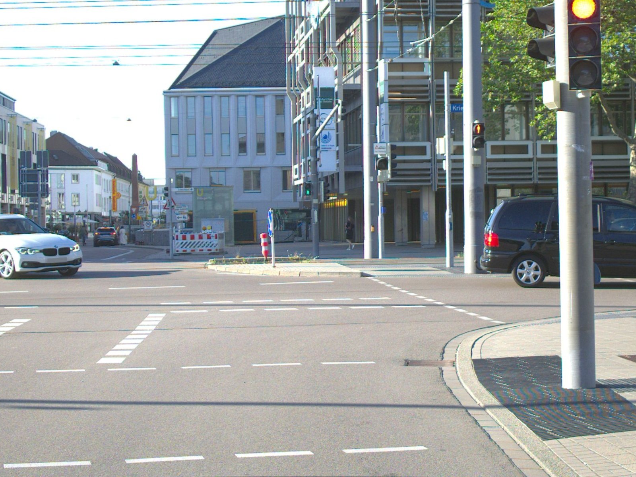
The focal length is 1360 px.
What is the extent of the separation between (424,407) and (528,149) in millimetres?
57735

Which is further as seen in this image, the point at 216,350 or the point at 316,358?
the point at 216,350

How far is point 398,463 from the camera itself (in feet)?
27.4

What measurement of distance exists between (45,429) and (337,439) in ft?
6.81

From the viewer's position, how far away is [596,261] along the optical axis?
25277 mm

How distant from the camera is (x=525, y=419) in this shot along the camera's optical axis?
33.2 feet

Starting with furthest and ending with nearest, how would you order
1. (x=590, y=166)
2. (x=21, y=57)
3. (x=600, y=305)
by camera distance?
(x=590, y=166), (x=21, y=57), (x=600, y=305)

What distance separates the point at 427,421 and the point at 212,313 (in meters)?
10.7

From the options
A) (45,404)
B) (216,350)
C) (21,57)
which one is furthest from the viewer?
(21,57)

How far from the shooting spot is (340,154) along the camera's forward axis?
66.9 meters

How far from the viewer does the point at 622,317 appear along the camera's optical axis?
19.2 m

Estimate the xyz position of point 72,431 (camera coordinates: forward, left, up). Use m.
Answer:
(9.52, 1.72, -1.34)

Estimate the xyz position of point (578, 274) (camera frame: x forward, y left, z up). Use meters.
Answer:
(25.41, -4.85, -0.68)

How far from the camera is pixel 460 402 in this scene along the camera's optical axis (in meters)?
11.0

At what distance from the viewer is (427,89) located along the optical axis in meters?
66.7

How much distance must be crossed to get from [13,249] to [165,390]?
769 inches

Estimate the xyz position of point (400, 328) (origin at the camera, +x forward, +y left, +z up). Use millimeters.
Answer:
(17852, -1088, -1165)

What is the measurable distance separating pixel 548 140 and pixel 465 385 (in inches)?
2183

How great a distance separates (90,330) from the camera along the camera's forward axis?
58.4 feet

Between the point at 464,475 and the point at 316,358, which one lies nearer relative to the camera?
the point at 464,475

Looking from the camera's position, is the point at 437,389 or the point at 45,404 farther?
the point at 437,389

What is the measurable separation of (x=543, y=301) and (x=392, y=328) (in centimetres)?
557

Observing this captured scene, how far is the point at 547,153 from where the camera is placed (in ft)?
218
